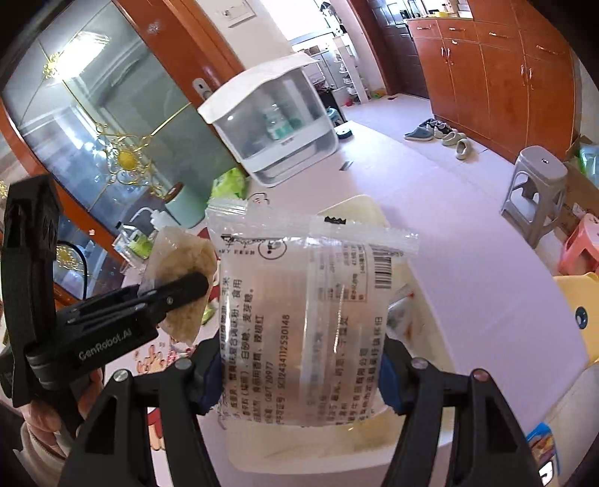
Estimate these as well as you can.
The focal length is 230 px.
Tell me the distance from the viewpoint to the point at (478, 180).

111 centimetres

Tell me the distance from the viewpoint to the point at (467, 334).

22 centimetres

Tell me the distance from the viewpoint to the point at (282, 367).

9 centimetres

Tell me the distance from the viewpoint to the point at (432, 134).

149 centimetres

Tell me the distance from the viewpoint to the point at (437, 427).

4 centimetres

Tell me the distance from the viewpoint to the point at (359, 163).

50 centimetres

